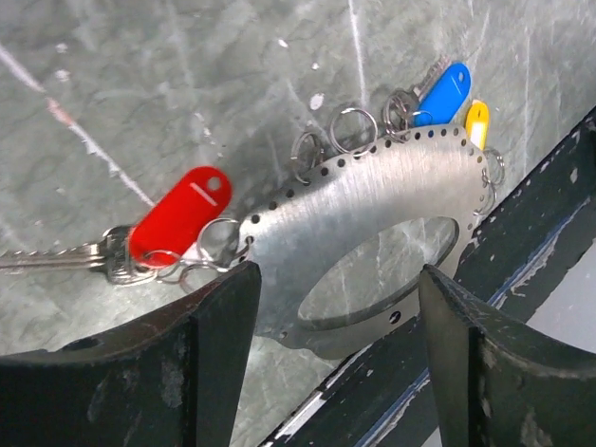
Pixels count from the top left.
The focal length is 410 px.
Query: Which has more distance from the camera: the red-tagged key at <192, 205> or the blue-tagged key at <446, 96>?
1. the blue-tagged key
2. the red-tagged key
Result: 1
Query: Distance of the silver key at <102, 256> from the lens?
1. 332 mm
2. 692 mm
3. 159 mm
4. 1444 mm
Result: 3
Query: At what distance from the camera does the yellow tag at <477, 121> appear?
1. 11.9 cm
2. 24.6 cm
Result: 2
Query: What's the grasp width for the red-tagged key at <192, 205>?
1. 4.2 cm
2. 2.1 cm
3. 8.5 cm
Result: 2
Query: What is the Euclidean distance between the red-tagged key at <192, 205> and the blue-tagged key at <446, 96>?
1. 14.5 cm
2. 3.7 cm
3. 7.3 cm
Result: 1
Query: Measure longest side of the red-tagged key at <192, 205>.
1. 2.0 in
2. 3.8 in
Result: 1
